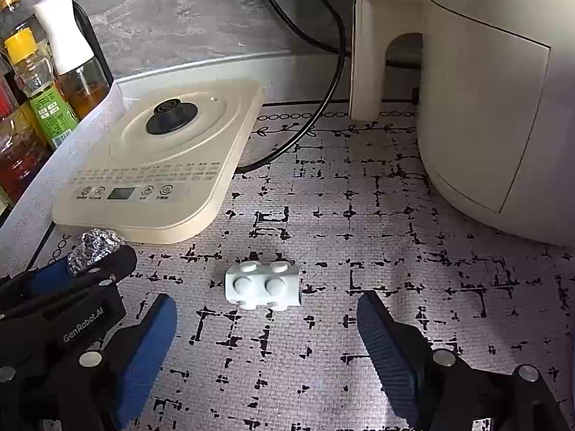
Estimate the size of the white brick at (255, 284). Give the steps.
True span ≈ 4.1 cm
Edges: (225, 284), (298, 286)
Apparent span = √((298 − 225)² + (286 − 284)²) = 73 px
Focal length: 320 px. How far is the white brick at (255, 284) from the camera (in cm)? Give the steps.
Distance from the camera = focal length × true span ÷ apparent span = 320 × 4.1 ÷ 73 = 18.0 cm
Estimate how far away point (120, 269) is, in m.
0.183
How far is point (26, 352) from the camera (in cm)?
8.4
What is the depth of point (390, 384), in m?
0.080
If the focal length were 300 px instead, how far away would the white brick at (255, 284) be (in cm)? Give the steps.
Distance from the camera = focal length × true span ÷ apparent span = 300 × 4.1 ÷ 73 = 16.8 cm
